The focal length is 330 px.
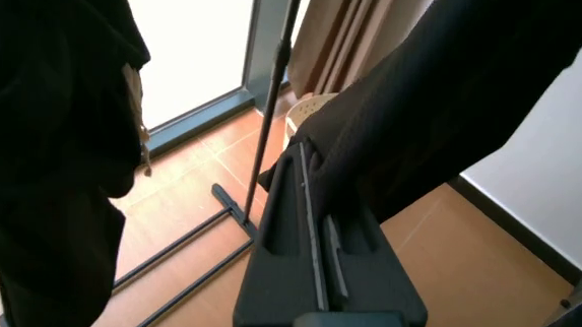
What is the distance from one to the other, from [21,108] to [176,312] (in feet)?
3.477

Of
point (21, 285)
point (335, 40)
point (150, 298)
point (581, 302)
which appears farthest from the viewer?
point (335, 40)

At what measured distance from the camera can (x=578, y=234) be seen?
1.371 metres

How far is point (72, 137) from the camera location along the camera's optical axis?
0.298 m

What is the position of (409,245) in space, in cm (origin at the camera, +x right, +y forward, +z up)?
(50.8, 141.9, -35.0)

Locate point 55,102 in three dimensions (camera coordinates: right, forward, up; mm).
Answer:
(-169, 234, 44)

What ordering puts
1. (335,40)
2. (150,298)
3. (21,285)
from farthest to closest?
(335,40) > (150,298) > (21,285)

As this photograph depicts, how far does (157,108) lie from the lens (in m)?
1.505

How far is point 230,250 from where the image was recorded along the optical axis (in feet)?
4.147

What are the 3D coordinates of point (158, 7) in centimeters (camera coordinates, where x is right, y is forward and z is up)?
(-47.1, 117.5, 55.6)

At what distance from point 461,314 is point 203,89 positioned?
4.858 feet

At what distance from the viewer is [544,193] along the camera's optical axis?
4.538ft

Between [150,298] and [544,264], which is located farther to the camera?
[544,264]

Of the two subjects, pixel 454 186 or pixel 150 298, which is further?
pixel 454 186

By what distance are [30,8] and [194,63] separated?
4.261 ft

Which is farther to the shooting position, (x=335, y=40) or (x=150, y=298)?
(x=335, y=40)

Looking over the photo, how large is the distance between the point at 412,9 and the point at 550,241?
1.181 meters

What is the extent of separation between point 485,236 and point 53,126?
1.710 meters

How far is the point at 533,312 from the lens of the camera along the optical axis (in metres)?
1.354

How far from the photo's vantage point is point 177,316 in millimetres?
1087

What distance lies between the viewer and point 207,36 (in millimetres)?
1391

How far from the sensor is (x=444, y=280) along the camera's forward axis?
1.352 metres

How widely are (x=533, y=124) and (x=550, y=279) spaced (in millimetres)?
720
